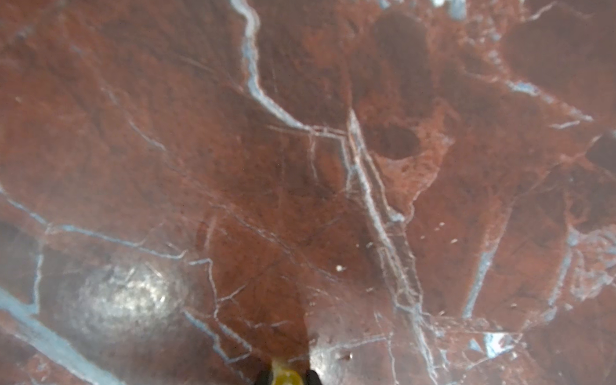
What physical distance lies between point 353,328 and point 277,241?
38 millimetres

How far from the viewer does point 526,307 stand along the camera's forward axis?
10.6cm

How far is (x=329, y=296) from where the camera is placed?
0.300 ft

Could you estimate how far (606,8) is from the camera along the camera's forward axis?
0.302 feet

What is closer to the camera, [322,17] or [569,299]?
[322,17]

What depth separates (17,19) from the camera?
0.216 feet

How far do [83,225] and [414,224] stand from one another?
0.309 feet

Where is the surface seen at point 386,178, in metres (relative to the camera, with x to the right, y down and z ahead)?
(0.022, -0.004, 0.088)

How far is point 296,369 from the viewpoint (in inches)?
3.67

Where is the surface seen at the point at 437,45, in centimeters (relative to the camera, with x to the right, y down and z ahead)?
(3.4, -3.6, 8.5)

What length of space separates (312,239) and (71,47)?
2.97 inches

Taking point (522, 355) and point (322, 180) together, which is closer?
point (322, 180)

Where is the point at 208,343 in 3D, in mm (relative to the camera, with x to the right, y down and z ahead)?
(-31, 44, 87)

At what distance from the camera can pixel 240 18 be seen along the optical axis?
0.075m

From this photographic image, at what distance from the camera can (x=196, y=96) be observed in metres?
0.076

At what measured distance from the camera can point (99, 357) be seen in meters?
0.081

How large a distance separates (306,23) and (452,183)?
0.194 feet

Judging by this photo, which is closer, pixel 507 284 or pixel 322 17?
pixel 322 17

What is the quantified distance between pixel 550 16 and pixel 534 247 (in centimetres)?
6.3

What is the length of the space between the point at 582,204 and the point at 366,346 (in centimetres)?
8.2

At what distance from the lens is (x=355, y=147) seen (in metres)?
0.085
